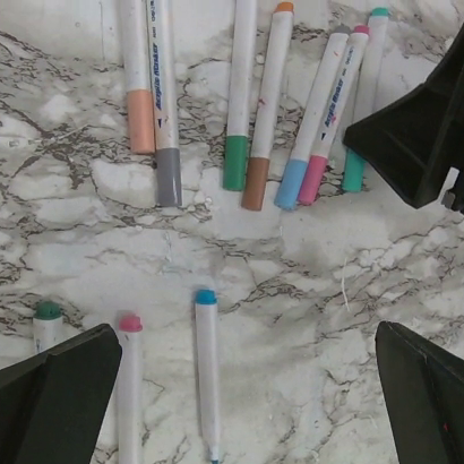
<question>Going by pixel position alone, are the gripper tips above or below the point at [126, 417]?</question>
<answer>above</answer>
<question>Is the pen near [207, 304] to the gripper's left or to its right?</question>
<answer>left</answer>
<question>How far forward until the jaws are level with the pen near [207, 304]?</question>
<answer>7.0 centimeters</answer>
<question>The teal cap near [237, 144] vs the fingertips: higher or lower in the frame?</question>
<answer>higher</answer>
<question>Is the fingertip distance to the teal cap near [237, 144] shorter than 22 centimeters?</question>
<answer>yep</answer>
